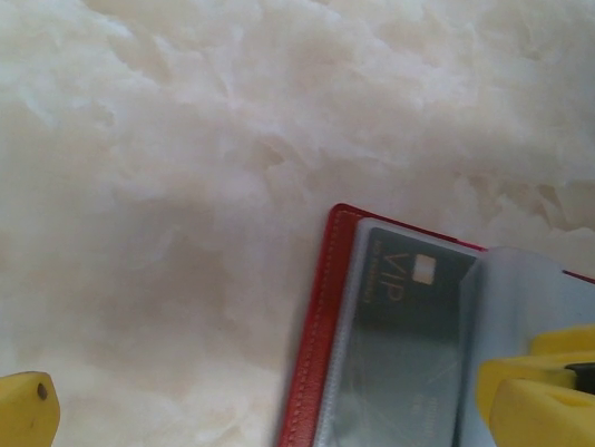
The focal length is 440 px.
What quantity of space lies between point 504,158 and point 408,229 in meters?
0.064

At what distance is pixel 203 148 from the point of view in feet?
0.575

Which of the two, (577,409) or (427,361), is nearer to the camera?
(577,409)

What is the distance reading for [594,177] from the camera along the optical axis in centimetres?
22.0

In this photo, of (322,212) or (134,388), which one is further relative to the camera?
(322,212)

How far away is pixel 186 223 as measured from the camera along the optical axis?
0.551 feet

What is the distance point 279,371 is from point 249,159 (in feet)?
0.278

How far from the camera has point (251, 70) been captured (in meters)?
0.187

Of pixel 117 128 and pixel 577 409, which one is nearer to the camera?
pixel 577 409

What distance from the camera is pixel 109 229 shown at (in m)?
0.161

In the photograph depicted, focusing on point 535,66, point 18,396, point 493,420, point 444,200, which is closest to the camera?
point 18,396

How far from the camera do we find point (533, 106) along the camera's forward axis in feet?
0.719

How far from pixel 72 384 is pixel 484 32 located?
0.779 ft

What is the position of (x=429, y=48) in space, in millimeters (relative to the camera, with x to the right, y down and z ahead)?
(62, -82, 211)

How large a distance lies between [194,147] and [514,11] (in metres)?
0.176

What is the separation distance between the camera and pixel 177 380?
156mm

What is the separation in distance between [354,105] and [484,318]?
0.340ft

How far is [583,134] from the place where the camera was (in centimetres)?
22.3

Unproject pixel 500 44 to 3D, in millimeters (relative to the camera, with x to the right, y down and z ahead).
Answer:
(99, -88, 222)

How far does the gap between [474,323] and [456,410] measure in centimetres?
3.4

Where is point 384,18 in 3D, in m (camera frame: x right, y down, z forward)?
(0.040, -0.095, 0.208)

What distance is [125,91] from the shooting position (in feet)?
0.564

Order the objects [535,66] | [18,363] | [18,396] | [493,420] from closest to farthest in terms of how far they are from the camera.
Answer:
[18,396] → [493,420] → [18,363] → [535,66]
